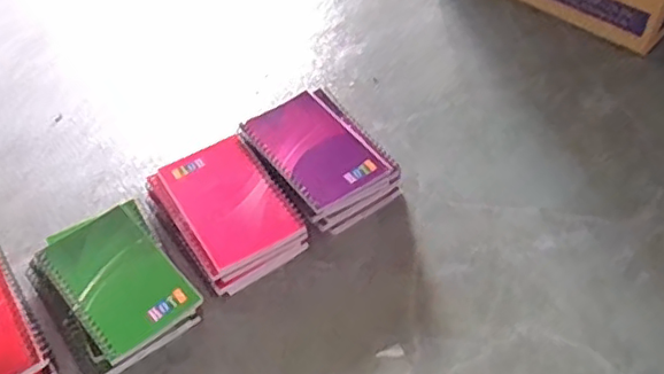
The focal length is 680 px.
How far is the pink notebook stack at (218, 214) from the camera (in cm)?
58.9
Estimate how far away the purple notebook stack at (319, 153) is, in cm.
63.1
